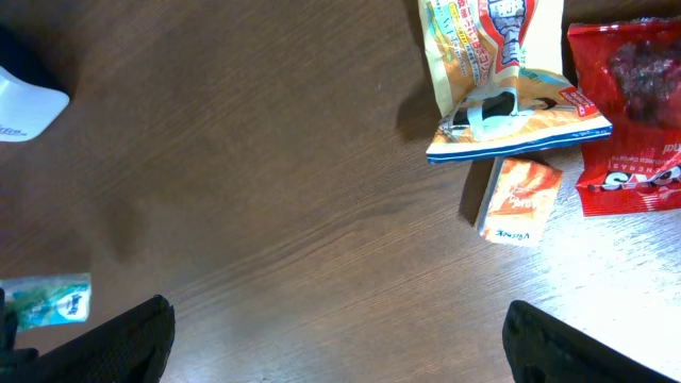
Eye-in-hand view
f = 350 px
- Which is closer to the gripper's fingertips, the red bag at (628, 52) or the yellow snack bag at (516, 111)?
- The yellow snack bag.
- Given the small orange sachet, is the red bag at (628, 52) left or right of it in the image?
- Right.
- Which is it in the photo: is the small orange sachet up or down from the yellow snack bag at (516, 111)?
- Down.
